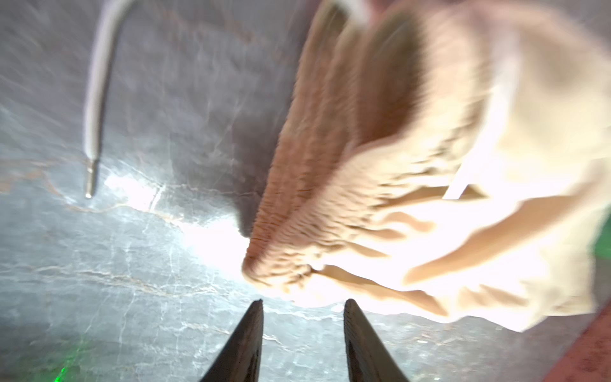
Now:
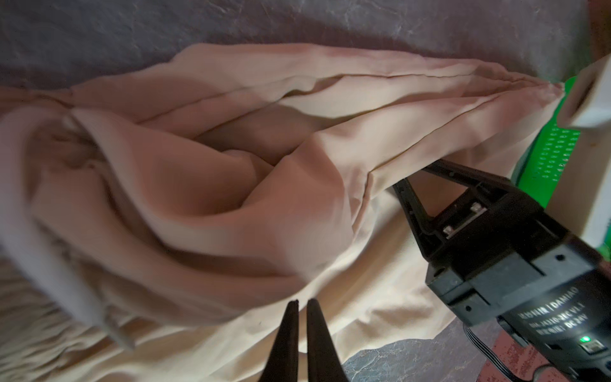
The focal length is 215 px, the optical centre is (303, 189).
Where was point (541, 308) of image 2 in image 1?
out of view
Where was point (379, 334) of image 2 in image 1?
[484, 303]
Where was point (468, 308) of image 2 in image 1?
moved
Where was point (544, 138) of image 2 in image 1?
out of view
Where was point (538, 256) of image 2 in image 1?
out of view
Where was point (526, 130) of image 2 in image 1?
out of view
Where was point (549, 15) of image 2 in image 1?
out of view
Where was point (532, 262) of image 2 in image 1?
out of view
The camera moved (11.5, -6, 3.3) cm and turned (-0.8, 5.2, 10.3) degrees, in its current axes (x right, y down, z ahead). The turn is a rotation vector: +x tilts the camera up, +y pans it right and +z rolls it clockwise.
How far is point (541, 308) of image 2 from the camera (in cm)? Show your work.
In image 1: out of view, so can't triangulate
Depth ~ 11.5 cm
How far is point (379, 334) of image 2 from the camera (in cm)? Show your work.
In image 1: (484, 303)
Lens distortion: small, but non-square pixels can throw off triangulation
Depth ~ 21.7 cm
